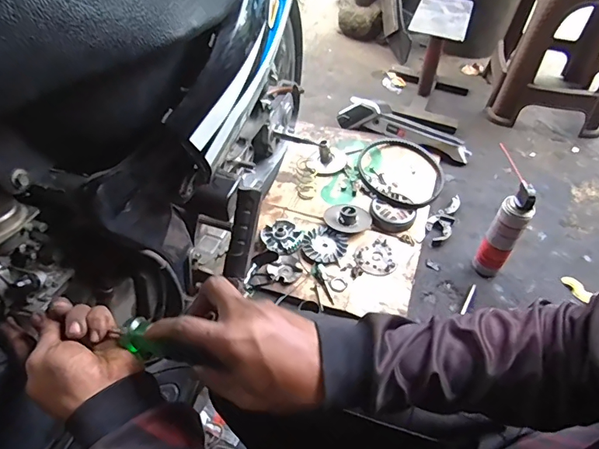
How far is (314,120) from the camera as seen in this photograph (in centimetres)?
138.8

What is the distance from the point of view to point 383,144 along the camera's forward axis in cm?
129.0

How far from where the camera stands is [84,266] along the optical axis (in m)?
0.485

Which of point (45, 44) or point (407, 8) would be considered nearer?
point (45, 44)

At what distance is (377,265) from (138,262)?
1.995 feet

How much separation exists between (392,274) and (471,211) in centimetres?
30.6

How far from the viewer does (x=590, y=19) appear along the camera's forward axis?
1.329 meters

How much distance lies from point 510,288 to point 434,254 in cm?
19.0

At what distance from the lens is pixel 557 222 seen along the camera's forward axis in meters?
1.112

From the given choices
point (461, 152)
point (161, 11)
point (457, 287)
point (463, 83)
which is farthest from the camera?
point (463, 83)

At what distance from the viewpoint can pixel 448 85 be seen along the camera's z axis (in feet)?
4.949

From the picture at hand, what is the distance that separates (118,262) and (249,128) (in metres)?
0.365

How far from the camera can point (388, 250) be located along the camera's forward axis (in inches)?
40.58

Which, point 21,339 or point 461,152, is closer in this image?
point 21,339

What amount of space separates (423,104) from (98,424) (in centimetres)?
131.6

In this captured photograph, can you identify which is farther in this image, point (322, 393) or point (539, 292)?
point (539, 292)

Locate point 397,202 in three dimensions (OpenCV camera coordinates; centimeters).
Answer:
(24.7, -5.3, 107.9)

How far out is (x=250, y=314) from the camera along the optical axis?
33.6cm

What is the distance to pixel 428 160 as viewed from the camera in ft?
4.065

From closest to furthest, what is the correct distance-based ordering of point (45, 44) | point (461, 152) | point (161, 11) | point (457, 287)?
point (45, 44) → point (161, 11) → point (457, 287) → point (461, 152)

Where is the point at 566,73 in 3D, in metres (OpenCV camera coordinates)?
(0.973, -0.546, 1.554)

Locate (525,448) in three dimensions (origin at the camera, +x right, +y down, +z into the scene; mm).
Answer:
(225, 223, 409)

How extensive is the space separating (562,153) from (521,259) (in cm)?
47.6
